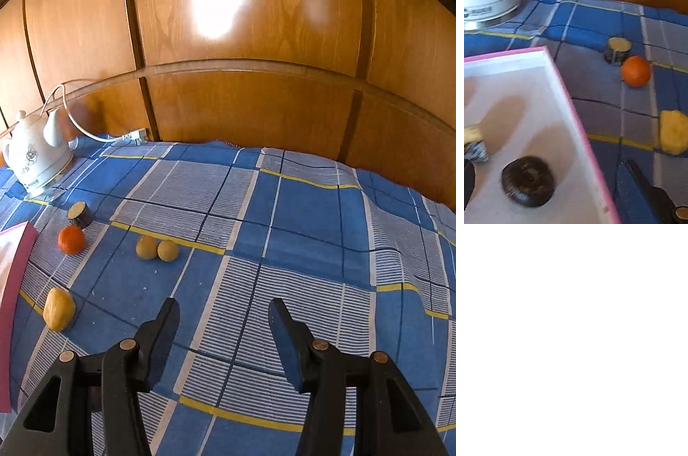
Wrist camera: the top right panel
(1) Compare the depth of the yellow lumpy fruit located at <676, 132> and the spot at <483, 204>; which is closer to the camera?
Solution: The spot at <483, 204>, by the look of it.
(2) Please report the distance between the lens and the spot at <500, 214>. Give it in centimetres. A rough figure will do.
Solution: The spot at <500, 214> sits about 18 cm away.
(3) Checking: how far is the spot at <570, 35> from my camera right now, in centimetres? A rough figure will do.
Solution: Around 37 cm.
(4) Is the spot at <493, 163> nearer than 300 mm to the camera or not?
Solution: Yes.
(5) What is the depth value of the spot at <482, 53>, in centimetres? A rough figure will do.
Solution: About 33 cm.
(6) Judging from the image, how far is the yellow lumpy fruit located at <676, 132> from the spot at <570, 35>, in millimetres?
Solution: approx 221 mm
